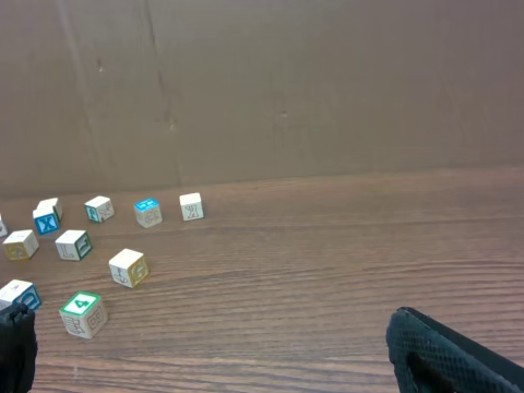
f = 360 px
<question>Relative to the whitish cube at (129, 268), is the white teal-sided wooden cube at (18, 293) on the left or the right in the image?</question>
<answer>left</answer>
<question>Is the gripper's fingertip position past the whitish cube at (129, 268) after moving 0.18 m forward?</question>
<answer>no</answer>
